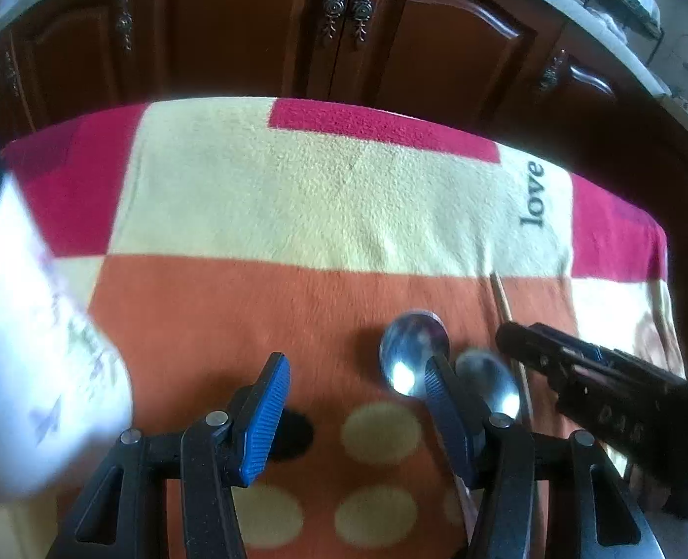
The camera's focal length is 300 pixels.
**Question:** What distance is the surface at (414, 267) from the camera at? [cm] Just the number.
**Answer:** 18

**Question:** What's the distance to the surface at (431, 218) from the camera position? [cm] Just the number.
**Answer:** 19

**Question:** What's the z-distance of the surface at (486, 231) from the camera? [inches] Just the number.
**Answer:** 7

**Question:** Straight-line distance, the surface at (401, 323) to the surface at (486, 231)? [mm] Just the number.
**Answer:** 99

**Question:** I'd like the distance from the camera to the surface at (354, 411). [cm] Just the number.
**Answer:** 13

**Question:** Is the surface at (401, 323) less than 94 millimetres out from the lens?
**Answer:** Nope

